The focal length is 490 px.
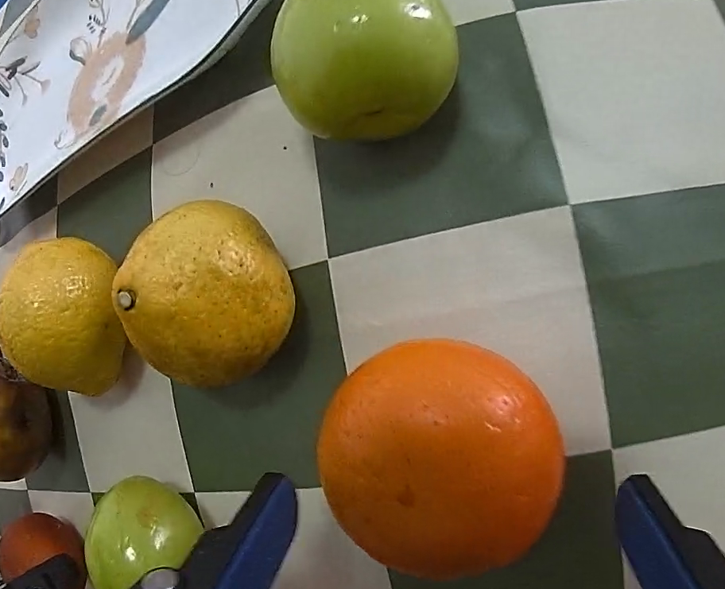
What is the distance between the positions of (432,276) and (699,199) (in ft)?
0.285

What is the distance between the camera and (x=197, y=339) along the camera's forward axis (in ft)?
0.419

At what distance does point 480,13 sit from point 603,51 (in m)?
0.045

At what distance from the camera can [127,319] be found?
4.91 inches

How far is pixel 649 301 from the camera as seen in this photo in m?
0.125

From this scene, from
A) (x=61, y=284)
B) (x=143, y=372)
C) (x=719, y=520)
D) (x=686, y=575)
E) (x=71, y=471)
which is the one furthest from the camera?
(x=71, y=471)

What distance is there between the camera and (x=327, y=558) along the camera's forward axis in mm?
157

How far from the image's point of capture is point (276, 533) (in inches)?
3.72

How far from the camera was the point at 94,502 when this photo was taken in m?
0.206

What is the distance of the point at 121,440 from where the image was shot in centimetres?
19.7

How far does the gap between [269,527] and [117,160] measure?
0.621 ft

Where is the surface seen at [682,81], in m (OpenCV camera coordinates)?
(0.098, -0.073, 0.123)

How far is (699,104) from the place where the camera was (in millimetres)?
121

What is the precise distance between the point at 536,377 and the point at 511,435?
0.132ft

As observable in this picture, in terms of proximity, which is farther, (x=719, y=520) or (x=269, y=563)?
(x=719, y=520)

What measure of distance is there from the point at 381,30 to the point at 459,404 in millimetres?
97

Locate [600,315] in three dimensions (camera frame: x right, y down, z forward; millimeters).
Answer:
(68, 5, 130)

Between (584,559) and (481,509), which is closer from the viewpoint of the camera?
(481,509)

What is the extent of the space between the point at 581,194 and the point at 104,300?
16.7 centimetres

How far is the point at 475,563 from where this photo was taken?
0.340 ft

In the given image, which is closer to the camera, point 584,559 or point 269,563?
point 269,563

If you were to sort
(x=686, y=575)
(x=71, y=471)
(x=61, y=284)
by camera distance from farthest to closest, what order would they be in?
(x=71, y=471), (x=61, y=284), (x=686, y=575)

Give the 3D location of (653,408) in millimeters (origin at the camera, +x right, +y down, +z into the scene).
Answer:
(84, 32, 122)
